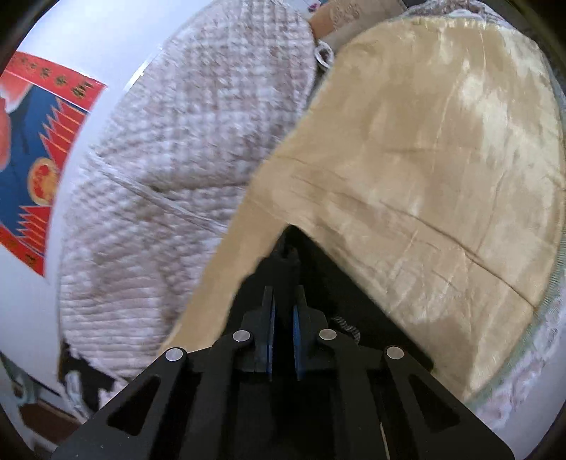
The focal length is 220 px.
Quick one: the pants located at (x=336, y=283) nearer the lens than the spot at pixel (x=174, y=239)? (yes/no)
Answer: Yes.
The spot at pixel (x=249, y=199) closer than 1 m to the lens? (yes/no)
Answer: Yes.
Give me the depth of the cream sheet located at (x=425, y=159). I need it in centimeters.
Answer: 15.6 cm.
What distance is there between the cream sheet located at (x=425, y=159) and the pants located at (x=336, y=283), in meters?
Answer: 0.137 m.
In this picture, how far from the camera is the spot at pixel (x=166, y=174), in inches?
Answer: 16.9 in.
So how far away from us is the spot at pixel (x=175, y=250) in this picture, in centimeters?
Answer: 52.1 cm.
